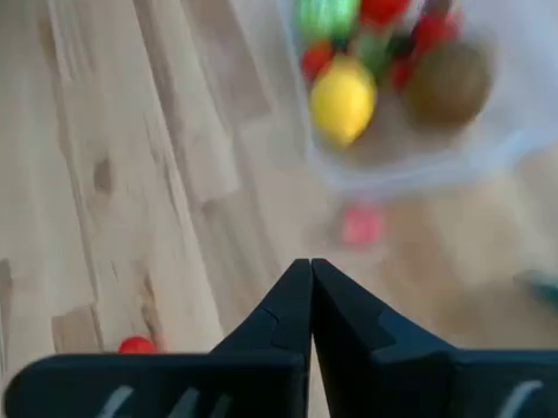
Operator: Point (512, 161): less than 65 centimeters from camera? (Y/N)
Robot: Y.
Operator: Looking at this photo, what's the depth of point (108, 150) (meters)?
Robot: 0.331 meters.
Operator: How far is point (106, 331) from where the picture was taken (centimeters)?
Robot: 28.8 centimeters.
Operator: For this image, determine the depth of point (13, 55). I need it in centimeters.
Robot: 38.1 centimeters.
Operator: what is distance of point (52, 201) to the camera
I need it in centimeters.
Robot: 32.7 centimeters.
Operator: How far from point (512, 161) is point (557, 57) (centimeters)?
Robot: 9.2 centimeters.
